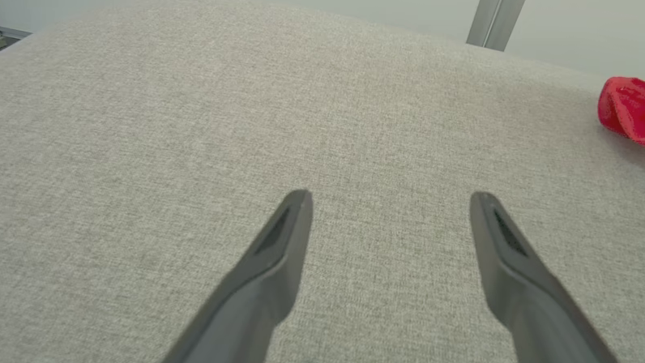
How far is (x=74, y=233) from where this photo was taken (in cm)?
18.5

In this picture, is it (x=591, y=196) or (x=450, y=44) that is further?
(x=450, y=44)

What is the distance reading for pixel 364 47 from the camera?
343 millimetres

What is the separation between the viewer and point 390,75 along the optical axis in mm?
305

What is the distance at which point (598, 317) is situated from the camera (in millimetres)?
165

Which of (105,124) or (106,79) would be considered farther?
(106,79)

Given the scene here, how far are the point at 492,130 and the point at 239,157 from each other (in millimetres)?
166

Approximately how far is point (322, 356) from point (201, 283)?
59 millimetres

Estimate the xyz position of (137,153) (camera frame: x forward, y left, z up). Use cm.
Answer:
(22.3, 9.7, 1.5)

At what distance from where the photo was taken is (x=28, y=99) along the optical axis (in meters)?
0.257

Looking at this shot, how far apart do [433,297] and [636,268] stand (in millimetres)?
115

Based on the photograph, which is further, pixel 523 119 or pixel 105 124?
pixel 523 119

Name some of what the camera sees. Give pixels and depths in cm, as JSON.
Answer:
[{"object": "padding", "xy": [185, 146], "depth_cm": 22.9}]

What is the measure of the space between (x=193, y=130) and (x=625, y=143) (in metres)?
0.299

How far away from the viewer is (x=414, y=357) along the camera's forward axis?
0.503ft

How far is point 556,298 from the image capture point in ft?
0.219

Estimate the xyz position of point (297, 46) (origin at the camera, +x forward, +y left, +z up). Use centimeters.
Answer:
(32.9, 1.9, 11.0)

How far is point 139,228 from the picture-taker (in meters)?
0.188
